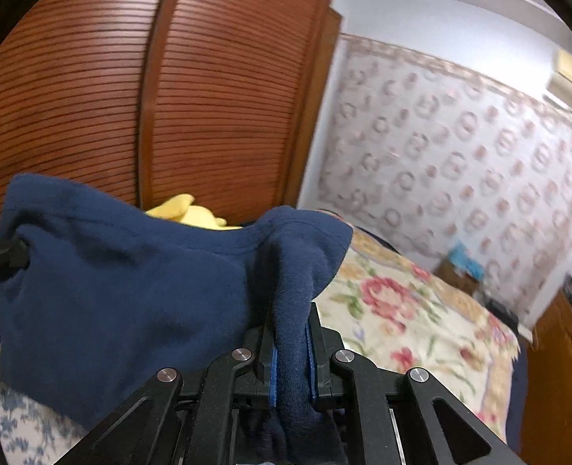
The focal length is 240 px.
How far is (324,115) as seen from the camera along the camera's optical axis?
6.310ft

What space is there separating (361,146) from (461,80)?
3.322 ft

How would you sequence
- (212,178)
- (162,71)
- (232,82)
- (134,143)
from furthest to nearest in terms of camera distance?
(212,178) > (232,82) > (134,143) > (162,71)

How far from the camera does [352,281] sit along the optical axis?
0.96m

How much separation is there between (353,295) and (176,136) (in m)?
0.85

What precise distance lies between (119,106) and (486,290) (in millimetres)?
2322

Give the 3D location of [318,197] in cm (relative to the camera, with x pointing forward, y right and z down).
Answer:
(221.4, 29.8, -32.4)

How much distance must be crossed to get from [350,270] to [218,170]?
27.01 inches

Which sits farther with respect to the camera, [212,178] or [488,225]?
[488,225]

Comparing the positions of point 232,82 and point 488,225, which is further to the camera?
point 488,225

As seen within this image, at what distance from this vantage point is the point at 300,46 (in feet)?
2.77

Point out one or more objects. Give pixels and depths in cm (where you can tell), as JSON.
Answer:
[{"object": "wooden dresser", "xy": [562, 378]}, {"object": "garment", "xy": [131, 295], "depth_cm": 12.4}, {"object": "floral bedspread", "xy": [416, 311], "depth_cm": 84.7}, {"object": "slatted wooden wardrobe", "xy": [139, 101], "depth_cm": 56.5}]

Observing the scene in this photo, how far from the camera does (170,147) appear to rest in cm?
70.3

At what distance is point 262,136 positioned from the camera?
3.249ft

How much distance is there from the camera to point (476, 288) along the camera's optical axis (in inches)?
48.61

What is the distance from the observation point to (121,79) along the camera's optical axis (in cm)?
47.9

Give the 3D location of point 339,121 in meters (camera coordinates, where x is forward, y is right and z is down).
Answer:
(1.866, 0.444, -0.938)

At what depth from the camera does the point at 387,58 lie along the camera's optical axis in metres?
1.42
